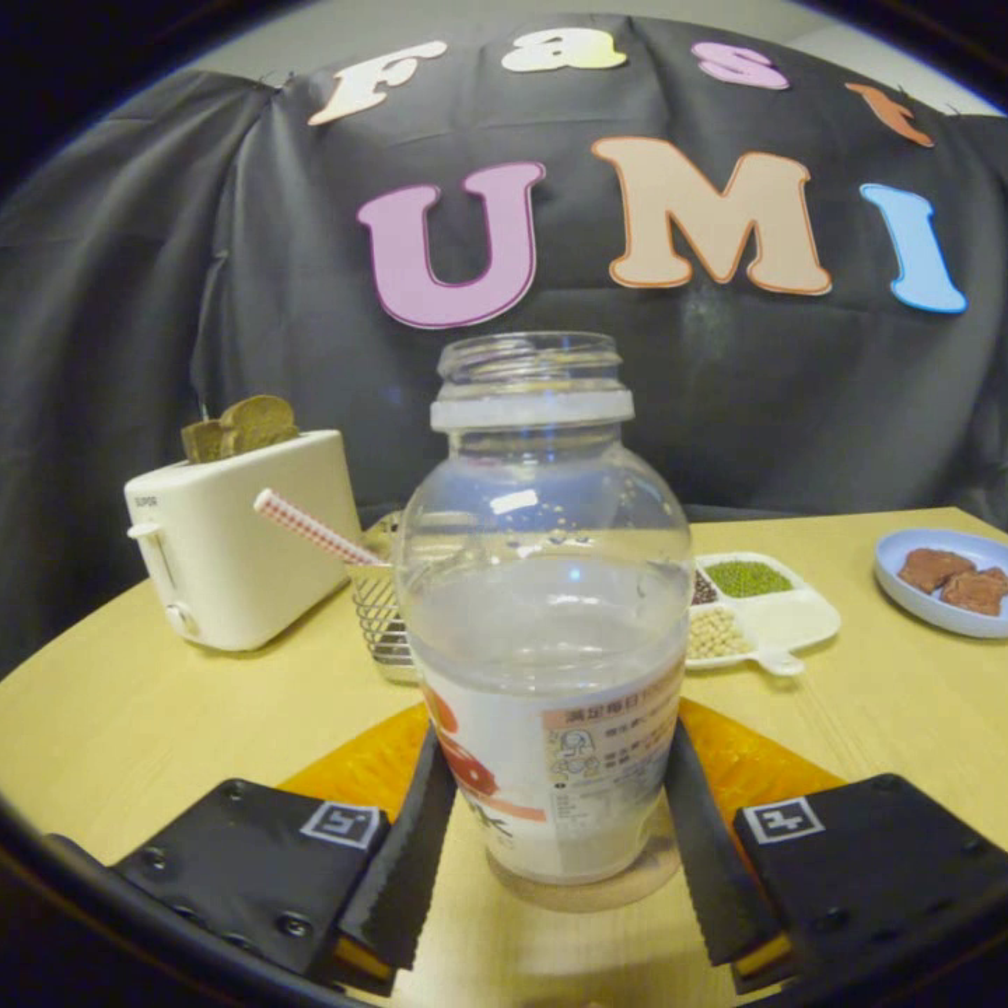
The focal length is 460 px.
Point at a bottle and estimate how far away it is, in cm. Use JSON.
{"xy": [541, 550], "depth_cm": 8.3}
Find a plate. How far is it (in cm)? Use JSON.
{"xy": [784, 620], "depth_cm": 29.7}
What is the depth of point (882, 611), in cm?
30.3
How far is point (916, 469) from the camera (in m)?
0.563
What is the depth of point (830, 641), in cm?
27.7
